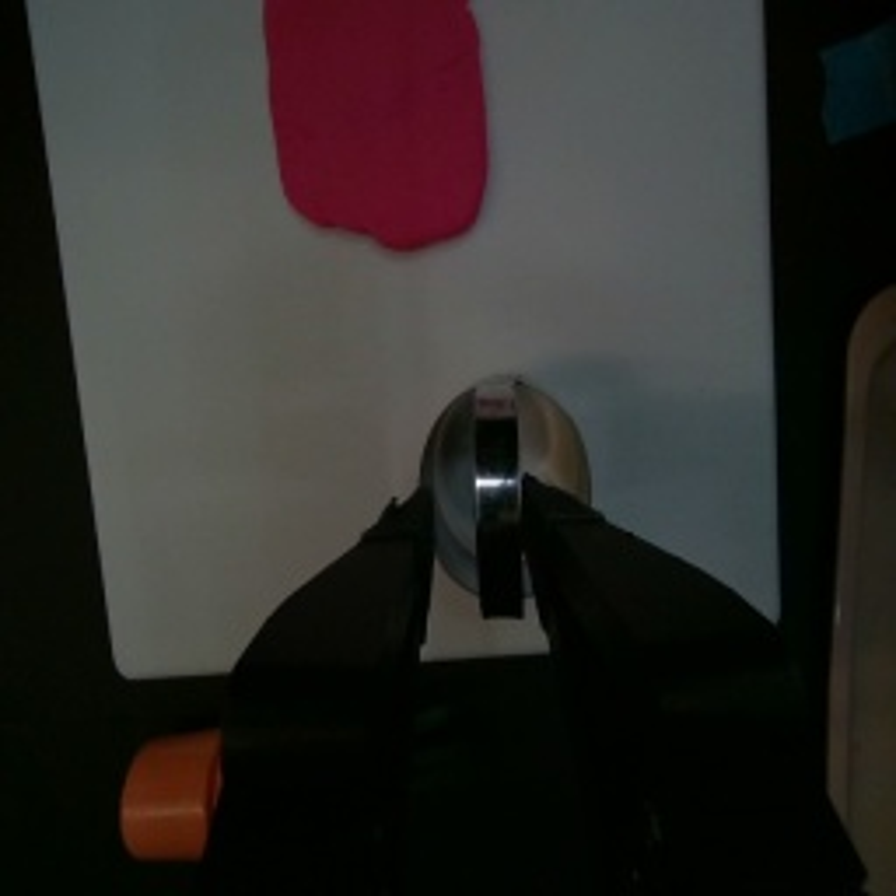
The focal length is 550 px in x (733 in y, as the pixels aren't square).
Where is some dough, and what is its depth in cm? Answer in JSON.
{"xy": [376, 124], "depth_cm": 19.1}
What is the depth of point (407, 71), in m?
0.189
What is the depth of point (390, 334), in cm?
20.2
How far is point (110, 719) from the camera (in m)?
0.236
